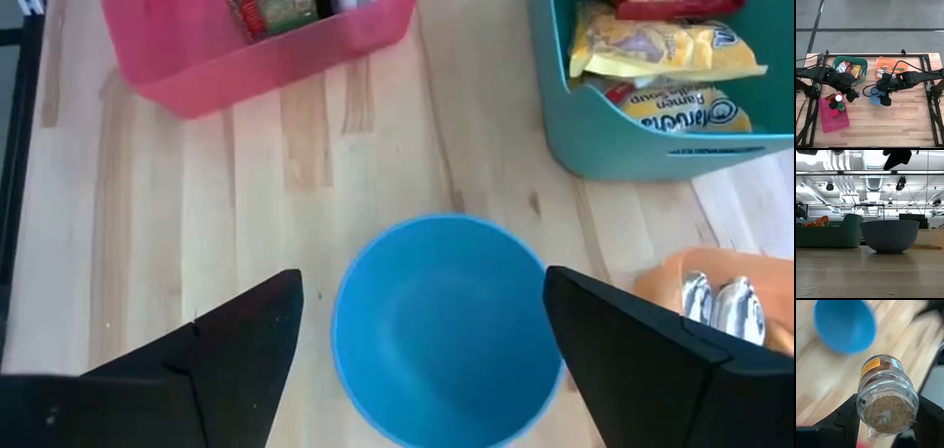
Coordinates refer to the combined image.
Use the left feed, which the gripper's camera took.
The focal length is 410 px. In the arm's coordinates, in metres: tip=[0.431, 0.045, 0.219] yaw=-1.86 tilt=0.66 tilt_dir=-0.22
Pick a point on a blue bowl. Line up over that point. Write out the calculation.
Blue bowl: pixel (448, 326)
Where the gripper would land: (424, 327)
Gap right in the picture ≈ 0.019 m
Gap up in the picture ≈ 0.000 m
Picture right, in the arm's axes = (cos(yaw), sin(yaw)) = (cos(-1.86), sin(-1.86)) = (-0.285, -0.958)
Picture up, in the arm's axes = (-sin(yaw), cos(yaw)) = (0.958, -0.285)
Move = gap right × picture right + gap up × picture up = 0.019 × (-0.285, -0.958) + 0.000 × (0.958, -0.285) = (-0.005, -0.018) m
Target = tip + move = (0.431, 0.045) + (-0.005, -0.018) = (0.426, 0.027) m
Length of the move = √((-0.005)² + (-0.018)²) = 0.019 m
Lined up before the move (within 0.02 m)? 0.019 < 0.02, so yes
